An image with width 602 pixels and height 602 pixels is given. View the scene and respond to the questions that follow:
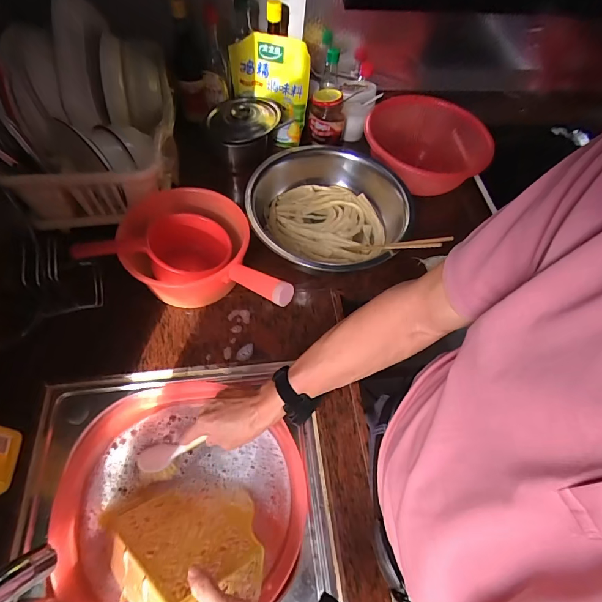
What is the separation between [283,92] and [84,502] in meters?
0.912

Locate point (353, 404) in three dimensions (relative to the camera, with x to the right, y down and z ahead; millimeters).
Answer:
(86, 169, 582)

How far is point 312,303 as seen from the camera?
67.8 cm

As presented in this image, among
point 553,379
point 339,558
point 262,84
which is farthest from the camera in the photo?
point 262,84

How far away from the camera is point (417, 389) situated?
411 mm

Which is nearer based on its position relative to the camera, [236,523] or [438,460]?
[438,460]

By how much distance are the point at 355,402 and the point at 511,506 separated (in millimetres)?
352

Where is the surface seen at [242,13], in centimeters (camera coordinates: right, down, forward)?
(-12.2, -59.9, 74.1)

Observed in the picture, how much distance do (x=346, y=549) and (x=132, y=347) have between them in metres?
0.468

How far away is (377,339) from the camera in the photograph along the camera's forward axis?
1.390 ft

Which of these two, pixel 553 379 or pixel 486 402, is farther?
pixel 486 402

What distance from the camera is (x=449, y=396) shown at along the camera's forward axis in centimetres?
32.7

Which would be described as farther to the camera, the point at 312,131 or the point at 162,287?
the point at 312,131

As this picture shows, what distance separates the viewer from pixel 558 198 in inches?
9.92

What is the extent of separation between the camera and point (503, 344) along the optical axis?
0.857 ft

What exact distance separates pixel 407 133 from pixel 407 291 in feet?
2.081

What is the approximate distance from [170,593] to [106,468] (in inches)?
9.11

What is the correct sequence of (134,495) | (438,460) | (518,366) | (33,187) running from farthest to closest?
(33,187) > (134,495) > (438,460) > (518,366)

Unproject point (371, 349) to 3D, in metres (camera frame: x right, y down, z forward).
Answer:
(0.085, 0.058, 0.429)

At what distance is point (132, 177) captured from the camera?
0.606 m

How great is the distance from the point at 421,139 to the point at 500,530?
87.4 centimetres

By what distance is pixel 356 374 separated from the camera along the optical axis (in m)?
0.451

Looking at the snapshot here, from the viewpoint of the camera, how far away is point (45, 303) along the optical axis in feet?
1.976
